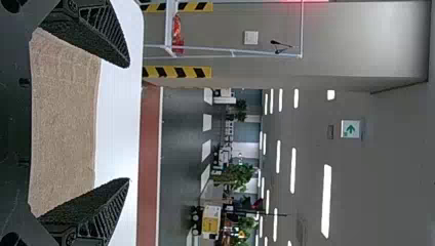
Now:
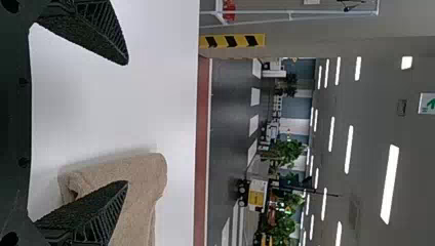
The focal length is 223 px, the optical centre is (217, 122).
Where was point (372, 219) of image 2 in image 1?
[315, 236]
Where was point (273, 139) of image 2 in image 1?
[225, 164]
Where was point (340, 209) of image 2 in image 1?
[289, 228]
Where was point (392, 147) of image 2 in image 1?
[326, 166]
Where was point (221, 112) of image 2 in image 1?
[172, 139]
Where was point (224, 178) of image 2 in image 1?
[176, 207]
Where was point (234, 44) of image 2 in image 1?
[183, 75]
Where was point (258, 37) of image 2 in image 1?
[205, 70]
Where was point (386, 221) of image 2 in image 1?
[326, 236]
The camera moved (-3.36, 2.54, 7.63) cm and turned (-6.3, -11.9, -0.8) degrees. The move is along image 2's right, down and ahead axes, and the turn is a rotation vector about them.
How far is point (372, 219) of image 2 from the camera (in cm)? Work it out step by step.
Match in image 1: (315, 236)
Lens distortion: small
Without the rotation = (315, 236) rotated by (6.3, 11.9, 0.8) degrees = (368, 220)
Parallax in x = 368 - 372 = -4 px, too small to triangulate
Depth: about 407.7 cm
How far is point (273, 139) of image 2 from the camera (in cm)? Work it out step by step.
Match in image 1: (225, 164)
Lens distortion: small
Without the rotation = (225, 164) rotated by (6.3, 11.9, 0.8) degrees = (272, 140)
Parallax in x = 272 - 273 = -1 px, too small to triangulate
Depth: about 970.5 cm
